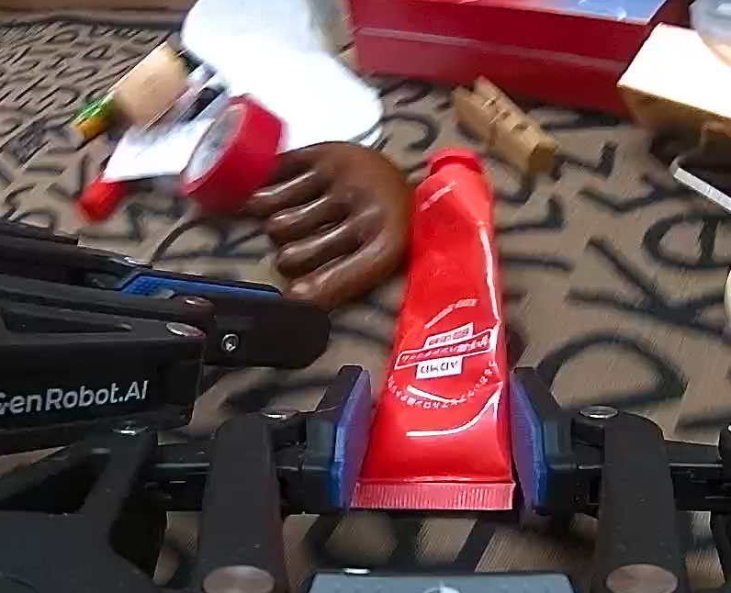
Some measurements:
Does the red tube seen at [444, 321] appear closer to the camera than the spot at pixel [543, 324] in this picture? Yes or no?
Yes.
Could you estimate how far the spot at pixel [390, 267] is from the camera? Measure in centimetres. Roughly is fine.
Around 22cm.
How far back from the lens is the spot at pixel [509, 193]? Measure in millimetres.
The camera is 239mm from the spot at pixel [509, 193].
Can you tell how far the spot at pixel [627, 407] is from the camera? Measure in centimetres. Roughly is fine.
About 17cm.
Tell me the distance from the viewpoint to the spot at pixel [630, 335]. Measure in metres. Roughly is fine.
Maybe 0.18m.
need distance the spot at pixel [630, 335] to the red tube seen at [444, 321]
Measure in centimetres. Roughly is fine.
Estimated: 6cm.
